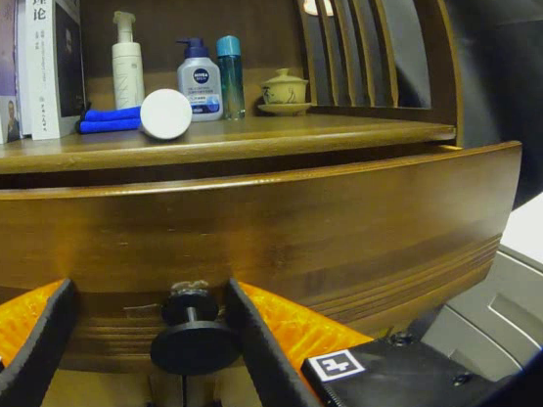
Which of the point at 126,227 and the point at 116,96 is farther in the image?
the point at 116,96

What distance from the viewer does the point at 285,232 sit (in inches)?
6.17

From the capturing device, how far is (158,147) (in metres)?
0.198

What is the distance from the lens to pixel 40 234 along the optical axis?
0.389 ft

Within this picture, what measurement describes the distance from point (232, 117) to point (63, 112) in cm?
24.4

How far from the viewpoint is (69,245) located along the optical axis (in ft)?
0.410

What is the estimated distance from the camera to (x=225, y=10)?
479 mm

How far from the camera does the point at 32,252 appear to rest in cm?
12.0

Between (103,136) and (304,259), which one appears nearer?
(304,259)

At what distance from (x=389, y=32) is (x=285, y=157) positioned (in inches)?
10.40

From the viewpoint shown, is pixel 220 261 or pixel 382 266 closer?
pixel 220 261

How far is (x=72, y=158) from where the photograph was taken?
7.08 inches

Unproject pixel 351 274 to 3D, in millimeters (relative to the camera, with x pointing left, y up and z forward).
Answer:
(-50, -48, 183)

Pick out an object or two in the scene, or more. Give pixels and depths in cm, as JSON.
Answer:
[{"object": "blue cloth", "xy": [109, 116], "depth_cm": 33.4}, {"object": "drawer", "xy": [171, 236], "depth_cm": 13.9}]

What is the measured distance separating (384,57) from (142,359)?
1.381ft

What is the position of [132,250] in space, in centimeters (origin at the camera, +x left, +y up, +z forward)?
(6.1, -2.6, 13.5)

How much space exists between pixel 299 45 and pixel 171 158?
47.6 cm

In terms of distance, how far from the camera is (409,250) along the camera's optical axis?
195mm
